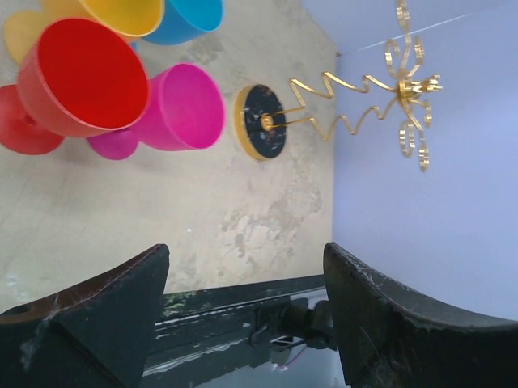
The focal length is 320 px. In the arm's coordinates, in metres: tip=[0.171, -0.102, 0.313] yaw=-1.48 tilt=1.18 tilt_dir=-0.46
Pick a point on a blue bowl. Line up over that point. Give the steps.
Blue bowl: pixel (186, 23)
Going straight down, the gripper lands at: (25, 232)
Gap right in the picture ≈ 0.074 m
Gap up in the picture ≈ 0.207 m
Picture right, in the arm's axes = (cos(yaw), sin(yaw)) = (cos(-1.48), sin(-1.48)) = (0.091, -0.996)
Picture up, in the arm's axes = (-sin(yaw), cos(yaw)) = (0.996, 0.091)
Move = gap right * picture right + gap up * picture up = 0.074 * (0.091, -0.996) + 0.207 * (0.996, 0.091) = (0.213, -0.055) m
New position = tip + move = (0.171, -0.102) + (0.213, -0.055) = (0.384, -0.157) m
Length of the move = sqrt(0.213^2 + (-0.055)^2) = 0.220 m
Lined up to begin with (within 0.02 m)? 0.220 >= 0.02, so no
